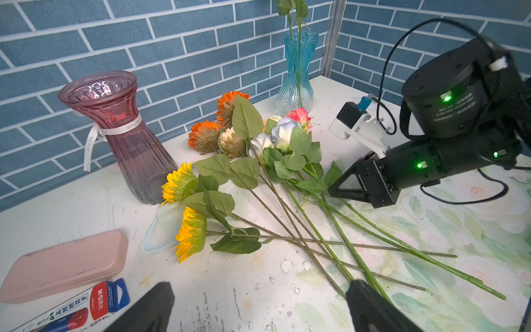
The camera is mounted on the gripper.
(1) Sideways move to line up with the pink case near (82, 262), please.
Solution: left 28 cm
(2) Quick one: fingertip distance to the pink rose?
Solution: 44 cm
(3) Looking down the gripper's axis, how far ahead of the tips is the pink case?
Solution: 14 cm
